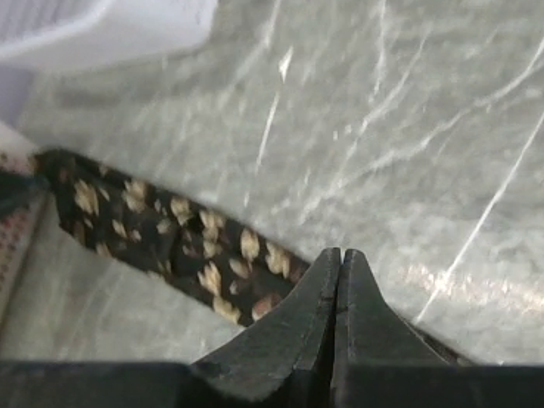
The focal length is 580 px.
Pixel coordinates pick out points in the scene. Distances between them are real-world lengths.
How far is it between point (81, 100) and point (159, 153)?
202 mm

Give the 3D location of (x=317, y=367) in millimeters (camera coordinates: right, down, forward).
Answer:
(6, 22, 78)

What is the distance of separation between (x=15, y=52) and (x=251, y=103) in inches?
9.38

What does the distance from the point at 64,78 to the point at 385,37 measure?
1.610 ft

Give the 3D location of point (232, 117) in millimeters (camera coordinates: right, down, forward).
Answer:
(-30, -68, 463)

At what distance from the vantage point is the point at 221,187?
1.459ft

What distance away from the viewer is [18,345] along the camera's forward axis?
605mm

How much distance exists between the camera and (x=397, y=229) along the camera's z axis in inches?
12.49

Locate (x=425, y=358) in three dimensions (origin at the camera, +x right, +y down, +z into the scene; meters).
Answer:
(0.021, 0.021, 0.076)

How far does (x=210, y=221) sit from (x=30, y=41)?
23.9 centimetres

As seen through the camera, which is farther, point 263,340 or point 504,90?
point 504,90

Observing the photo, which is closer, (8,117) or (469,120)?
(469,120)

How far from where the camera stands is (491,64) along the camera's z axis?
30.3 cm

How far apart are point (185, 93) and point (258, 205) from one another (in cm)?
16.5

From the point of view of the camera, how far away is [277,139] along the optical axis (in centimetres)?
41.5

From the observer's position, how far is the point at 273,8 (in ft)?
1.535

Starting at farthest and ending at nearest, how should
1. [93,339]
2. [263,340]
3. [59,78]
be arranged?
[59,78], [93,339], [263,340]

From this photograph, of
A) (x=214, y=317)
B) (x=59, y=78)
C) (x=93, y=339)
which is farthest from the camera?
(x=59, y=78)

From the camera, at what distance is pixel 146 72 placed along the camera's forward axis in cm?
58.9

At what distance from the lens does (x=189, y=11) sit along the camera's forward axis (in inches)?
19.47

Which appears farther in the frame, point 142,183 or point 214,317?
point 142,183

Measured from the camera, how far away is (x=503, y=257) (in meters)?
0.268

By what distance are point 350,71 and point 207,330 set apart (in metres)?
0.201
